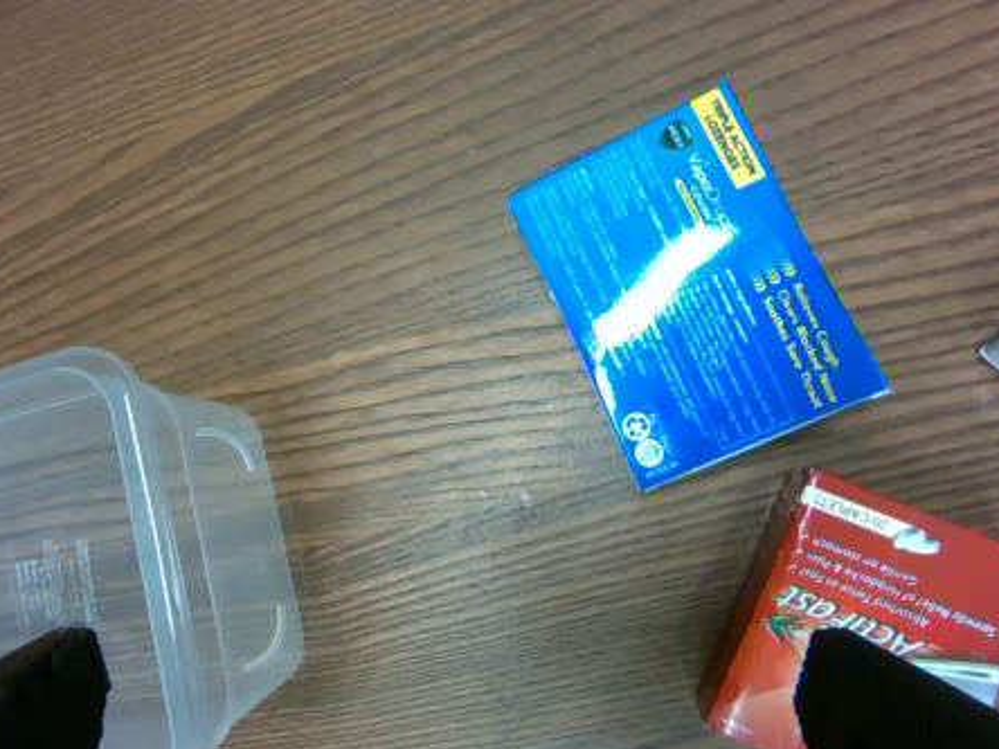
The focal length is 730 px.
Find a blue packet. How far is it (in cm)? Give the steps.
Position in the image: (725, 352)
Opposite edges: (617, 141), (767, 440)
Size in the image = √((767 - 617)² + (440 - 141)²) = 335 px
Physical size ≈ 11.1 cm
Depth = focal length × physical size / size in the image = 730 × 11.1 / 335 = 24.2 cm
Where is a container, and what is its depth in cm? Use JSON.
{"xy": [34, 502], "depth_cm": 32.3}
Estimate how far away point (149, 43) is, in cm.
32.7
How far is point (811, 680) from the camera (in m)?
0.093
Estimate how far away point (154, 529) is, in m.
0.203
